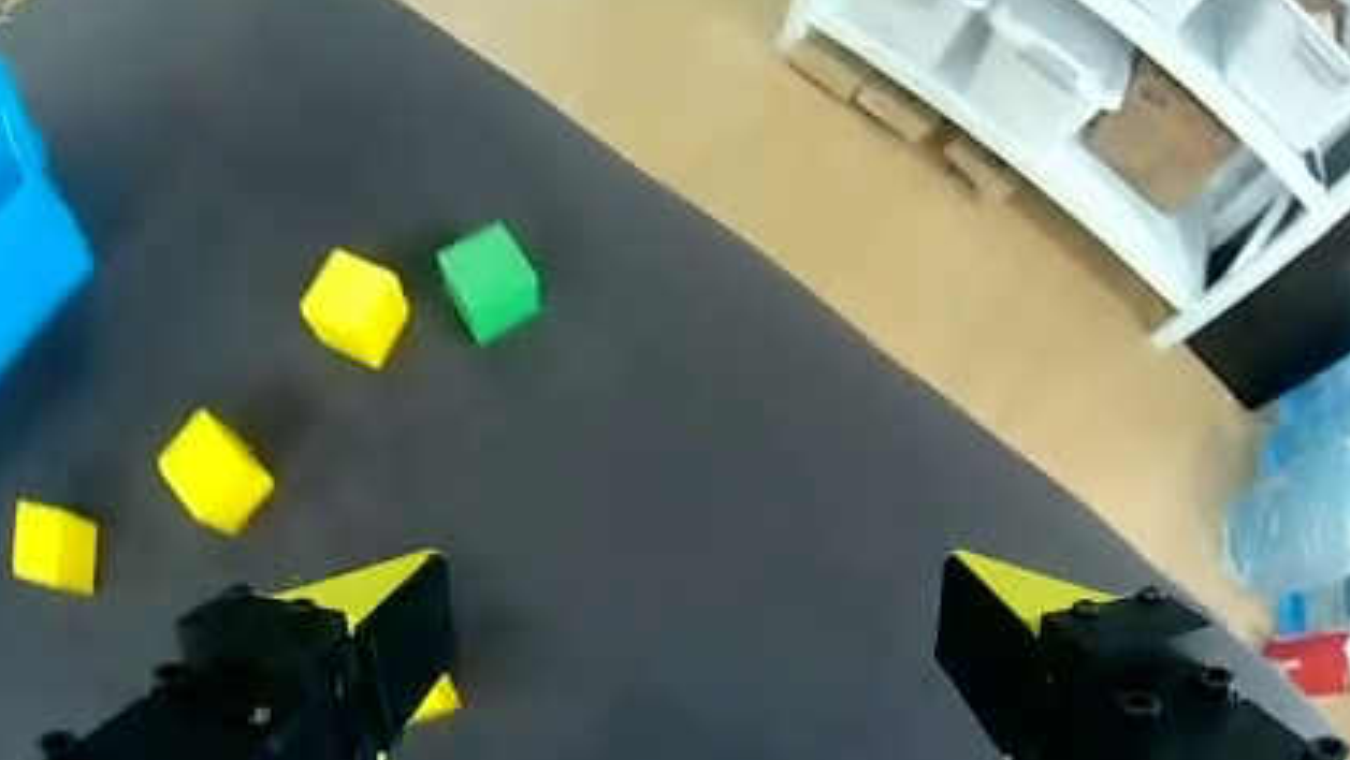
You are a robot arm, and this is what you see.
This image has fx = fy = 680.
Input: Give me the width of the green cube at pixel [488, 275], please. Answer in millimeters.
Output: About 34 mm
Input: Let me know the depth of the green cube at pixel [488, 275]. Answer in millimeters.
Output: About 252 mm
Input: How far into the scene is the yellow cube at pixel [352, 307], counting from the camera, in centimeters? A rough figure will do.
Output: About 23 cm
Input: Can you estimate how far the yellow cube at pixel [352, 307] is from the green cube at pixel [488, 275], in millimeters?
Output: About 55 mm
